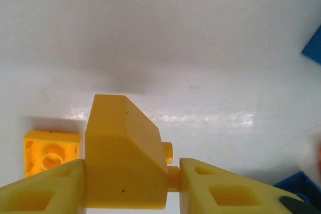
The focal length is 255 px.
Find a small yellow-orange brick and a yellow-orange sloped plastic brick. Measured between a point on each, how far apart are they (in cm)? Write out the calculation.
Small yellow-orange brick: pixel (52, 154), depth ~ 14.4 cm
Yellow-orange sloped plastic brick: pixel (125, 162), depth ~ 8.5 cm
Offset across the image ~ 4.5 cm
Depth offset = 14.4 - 8.5 = 5.9 cm
Distance = sqrt(offset across the image**2 + depth offset**2) = sqrt(4.5**2 + 5.9**2) = 7.4 cm
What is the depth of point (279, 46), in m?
0.140
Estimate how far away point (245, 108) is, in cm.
15.1
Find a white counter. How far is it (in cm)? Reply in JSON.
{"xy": [115, 0], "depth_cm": 13.2}
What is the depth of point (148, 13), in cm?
13.4
